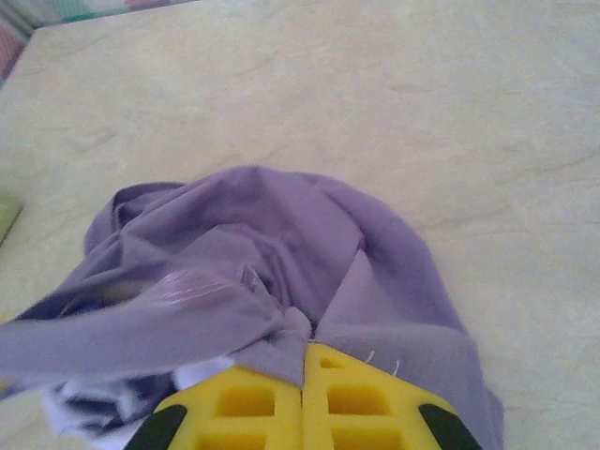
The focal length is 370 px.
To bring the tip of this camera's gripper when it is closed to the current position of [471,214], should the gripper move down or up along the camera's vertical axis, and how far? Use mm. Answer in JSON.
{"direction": "up", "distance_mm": 45}

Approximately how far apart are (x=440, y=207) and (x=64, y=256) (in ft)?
1.377

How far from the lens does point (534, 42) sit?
340mm

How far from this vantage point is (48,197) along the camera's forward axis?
0.486 metres

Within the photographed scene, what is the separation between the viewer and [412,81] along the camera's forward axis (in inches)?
14.50

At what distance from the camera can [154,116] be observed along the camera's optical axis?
0.477m

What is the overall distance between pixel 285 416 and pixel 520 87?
37.0cm

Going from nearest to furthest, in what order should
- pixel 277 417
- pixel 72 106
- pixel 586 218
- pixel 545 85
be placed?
pixel 277 417 → pixel 586 218 → pixel 545 85 → pixel 72 106

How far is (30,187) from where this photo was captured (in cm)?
50.8

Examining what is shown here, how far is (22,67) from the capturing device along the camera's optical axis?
2.124 feet

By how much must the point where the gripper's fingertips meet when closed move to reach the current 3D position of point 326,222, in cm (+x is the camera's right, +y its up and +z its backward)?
(2.4, 3.8, -20.7)

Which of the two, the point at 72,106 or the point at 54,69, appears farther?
the point at 54,69

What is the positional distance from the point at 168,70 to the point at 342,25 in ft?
0.798

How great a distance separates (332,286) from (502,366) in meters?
0.130

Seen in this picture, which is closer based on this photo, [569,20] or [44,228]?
[569,20]

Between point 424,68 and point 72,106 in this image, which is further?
point 72,106

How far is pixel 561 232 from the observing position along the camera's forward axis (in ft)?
0.898

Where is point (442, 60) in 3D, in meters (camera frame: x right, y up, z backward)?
(0.147, 0.166, -0.365)

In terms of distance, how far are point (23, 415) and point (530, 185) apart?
519 millimetres

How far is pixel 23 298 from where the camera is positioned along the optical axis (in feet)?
1.412

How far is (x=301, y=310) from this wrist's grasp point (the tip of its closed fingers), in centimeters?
19.3

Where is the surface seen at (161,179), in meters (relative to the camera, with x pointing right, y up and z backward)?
(-0.157, 0.055, -0.430)

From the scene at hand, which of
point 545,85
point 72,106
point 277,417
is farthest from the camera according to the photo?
point 72,106

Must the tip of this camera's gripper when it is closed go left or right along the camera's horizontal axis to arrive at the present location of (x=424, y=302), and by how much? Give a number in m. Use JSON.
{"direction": "right", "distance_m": 0.090}

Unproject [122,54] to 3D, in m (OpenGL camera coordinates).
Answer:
(-0.265, 0.262, -0.557)

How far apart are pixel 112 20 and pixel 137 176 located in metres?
0.346

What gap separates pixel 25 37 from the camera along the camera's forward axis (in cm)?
71.2
